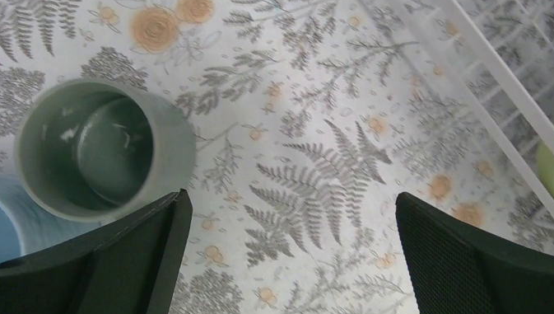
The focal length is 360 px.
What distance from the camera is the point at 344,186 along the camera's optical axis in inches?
12.33

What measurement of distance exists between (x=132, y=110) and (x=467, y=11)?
31.4 centimetres

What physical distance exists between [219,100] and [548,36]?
1.027ft

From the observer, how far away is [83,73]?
0.312 m

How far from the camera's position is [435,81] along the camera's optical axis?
315mm

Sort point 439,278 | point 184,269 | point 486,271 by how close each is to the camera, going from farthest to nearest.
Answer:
point 184,269 → point 439,278 → point 486,271

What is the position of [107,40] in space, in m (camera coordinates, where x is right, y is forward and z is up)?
(-0.147, 0.312, 0.101)

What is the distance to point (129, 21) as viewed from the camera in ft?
1.026

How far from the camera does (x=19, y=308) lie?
0.061 meters

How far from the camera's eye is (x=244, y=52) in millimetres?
313

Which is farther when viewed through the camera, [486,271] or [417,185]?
[417,185]

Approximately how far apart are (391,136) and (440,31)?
0.108m

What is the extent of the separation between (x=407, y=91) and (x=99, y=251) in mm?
291

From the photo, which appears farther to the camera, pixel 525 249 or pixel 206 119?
pixel 206 119

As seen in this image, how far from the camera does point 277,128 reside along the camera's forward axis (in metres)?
0.313

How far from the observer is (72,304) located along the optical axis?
7.5 cm

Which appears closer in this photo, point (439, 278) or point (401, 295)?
point (439, 278)

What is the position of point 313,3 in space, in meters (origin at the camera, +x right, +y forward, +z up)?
(0.033, 0.314, 0.138)

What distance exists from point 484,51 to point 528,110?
0.153 ft

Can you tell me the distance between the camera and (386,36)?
31.4cm

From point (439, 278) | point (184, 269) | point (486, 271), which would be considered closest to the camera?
point (486, 271)

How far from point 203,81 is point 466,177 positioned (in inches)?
9.92

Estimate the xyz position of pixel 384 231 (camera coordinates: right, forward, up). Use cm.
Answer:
(9.7, 31.3, -6.6)
